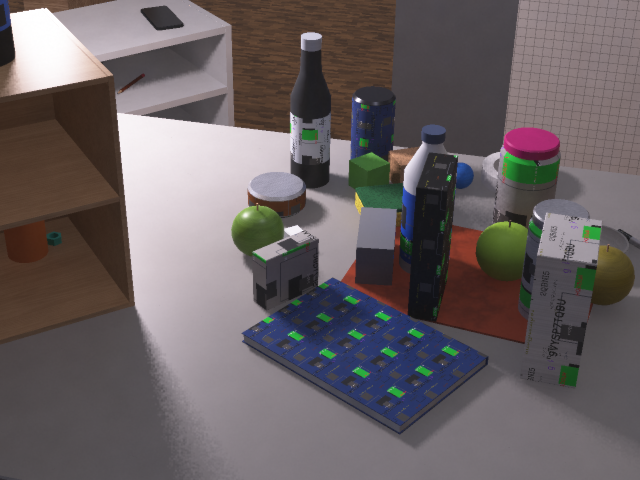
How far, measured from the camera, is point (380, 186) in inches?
62.01

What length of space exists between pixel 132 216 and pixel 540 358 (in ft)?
2.096

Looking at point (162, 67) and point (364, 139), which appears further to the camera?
point (162, 67)

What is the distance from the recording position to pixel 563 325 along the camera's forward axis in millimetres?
1197

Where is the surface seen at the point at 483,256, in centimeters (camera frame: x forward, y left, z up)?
(139.5, -21.1, -2.1)

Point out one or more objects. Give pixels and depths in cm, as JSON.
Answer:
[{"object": "cube", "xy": [368, 171], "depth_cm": 159.4}, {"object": "can", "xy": [278, 193], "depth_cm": 154.9}]

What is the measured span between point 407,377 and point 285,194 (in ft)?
1.353

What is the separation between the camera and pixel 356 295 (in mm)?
1372

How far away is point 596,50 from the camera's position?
2.747m

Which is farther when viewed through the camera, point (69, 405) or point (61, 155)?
point (61, 155)

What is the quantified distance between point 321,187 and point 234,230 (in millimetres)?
236

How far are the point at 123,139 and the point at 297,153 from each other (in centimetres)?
32.9

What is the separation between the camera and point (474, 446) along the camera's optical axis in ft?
3.793

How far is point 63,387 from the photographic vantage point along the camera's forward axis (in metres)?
1.230

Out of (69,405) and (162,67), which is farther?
(162,67)

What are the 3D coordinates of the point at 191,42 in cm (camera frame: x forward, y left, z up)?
(277.3, 33.0, 50.7)

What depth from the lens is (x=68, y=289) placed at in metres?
1.386

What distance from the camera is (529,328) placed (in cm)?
121.1
